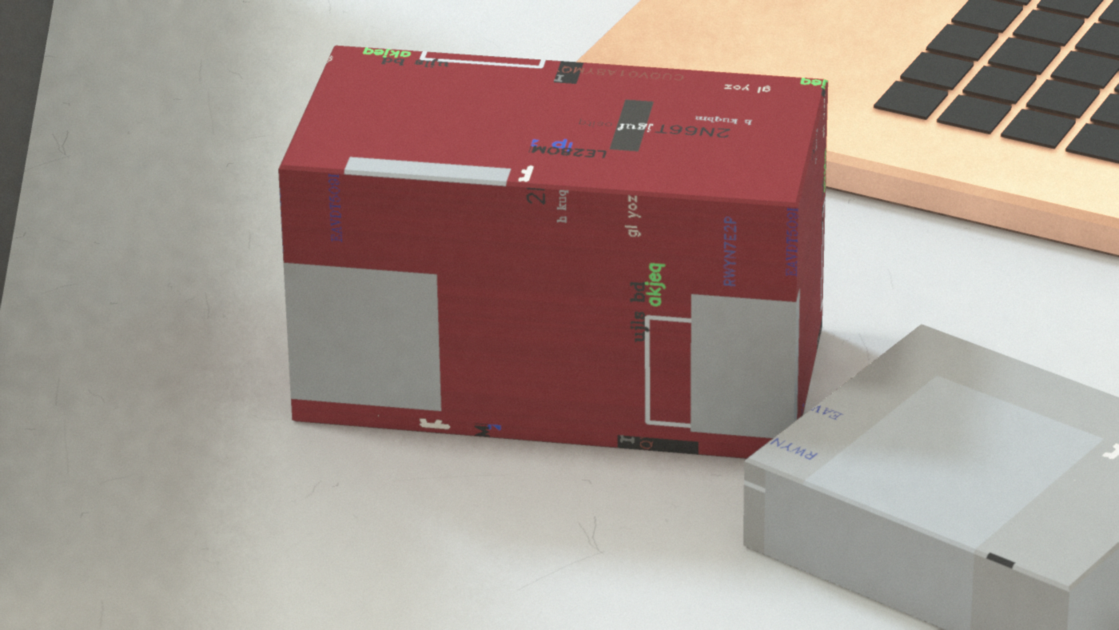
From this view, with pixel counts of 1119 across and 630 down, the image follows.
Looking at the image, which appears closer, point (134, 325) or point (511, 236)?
point (511, 236)

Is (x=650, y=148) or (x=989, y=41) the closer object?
(x=650, y=148)

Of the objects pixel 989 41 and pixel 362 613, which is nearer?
pixel 362 613

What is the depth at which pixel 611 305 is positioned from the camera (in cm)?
101.8

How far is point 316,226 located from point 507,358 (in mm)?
58

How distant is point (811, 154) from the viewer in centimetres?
101.9

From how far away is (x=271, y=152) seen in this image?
1171 millimetres

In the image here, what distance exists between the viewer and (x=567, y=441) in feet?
3.418

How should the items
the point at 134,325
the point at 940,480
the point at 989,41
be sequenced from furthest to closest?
the point at 989,41
the point at 134,325
the point at 940,480

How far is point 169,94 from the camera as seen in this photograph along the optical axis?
1201 millimetres

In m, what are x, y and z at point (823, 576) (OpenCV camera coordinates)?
(0.063, 0.062, 0.991)

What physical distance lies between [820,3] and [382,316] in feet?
0.787

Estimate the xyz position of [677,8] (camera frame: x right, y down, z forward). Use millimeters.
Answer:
(34, -89, 1217)

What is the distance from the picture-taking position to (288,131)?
3.876 feet

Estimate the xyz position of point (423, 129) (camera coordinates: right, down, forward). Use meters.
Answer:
(-0.034, -0.046, 1.028)

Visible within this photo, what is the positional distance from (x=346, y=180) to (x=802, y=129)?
0.371ft

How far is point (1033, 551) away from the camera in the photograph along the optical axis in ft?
3.136

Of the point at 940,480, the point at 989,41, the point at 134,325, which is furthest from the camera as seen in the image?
the point at 989,41

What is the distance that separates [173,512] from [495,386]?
0.283 ft

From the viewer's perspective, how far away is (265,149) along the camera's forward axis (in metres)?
1.172

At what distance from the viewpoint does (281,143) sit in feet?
3.857

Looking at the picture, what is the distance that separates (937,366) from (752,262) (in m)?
0.056

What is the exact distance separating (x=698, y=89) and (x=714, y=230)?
55 mm
